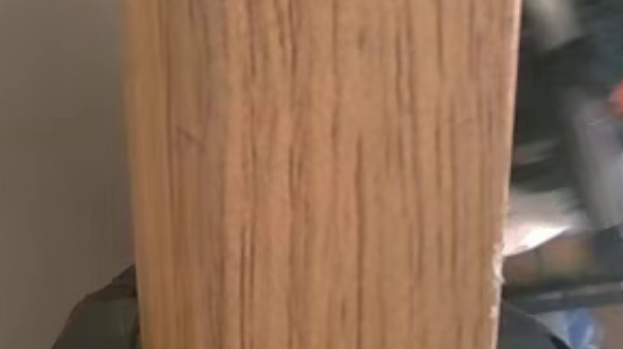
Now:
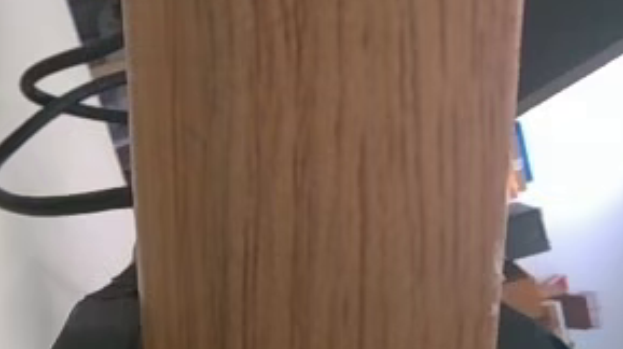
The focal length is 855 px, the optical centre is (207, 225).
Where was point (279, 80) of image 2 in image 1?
moved
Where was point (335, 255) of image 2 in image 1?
moved
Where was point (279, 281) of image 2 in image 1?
moved
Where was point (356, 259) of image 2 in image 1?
moved
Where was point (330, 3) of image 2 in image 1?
moved
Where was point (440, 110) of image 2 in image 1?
moved
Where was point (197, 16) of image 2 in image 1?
moved
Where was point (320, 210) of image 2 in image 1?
moved
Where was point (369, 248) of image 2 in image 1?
moved
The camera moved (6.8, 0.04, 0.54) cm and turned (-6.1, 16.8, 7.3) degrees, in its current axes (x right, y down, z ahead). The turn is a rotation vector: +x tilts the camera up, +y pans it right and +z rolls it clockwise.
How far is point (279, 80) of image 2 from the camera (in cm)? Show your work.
Match in image 1: it moved, so can't triangulate
Depth by eye ~ 6.4 cm
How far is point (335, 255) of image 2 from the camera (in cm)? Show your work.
Match in image 1: it moved, so can't triangulate
Depth by eye ~ 6.5 cm
